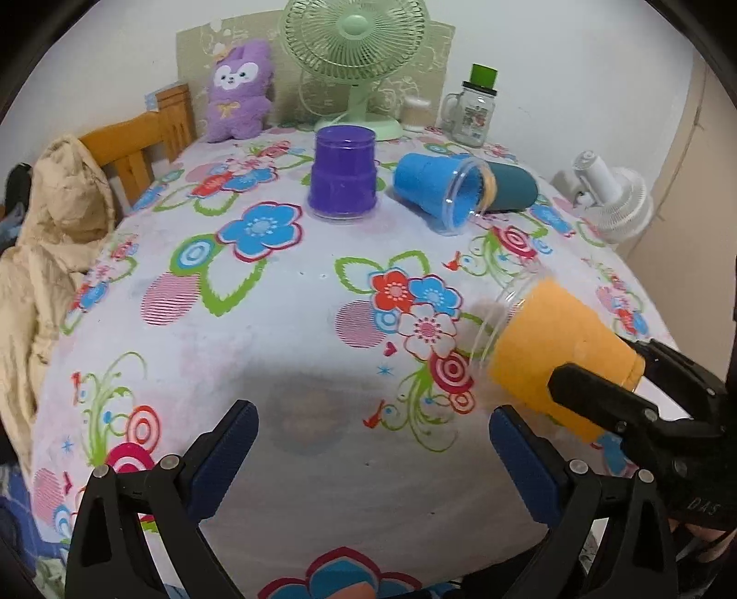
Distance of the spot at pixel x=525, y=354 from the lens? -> 11.5 centimetres.
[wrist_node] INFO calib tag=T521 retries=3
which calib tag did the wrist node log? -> The logged calib tag is T521.
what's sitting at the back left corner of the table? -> a purple plush toy
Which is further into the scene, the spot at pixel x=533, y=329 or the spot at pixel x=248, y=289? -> The spot at pixel x=248, y=289.
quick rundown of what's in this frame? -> A table with a flowery white cover has several colored plastic cups on it, some upright and some on their sides. Toward the back there's a plush toy, a fan and a jar with a lid. Black gripper parts show along the bottom and right, and a beige garment hangs at the left.
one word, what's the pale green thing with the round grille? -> Fan
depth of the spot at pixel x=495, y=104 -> 50.7 centimetres.
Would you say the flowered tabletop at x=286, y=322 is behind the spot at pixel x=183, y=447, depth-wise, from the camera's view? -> Yes.
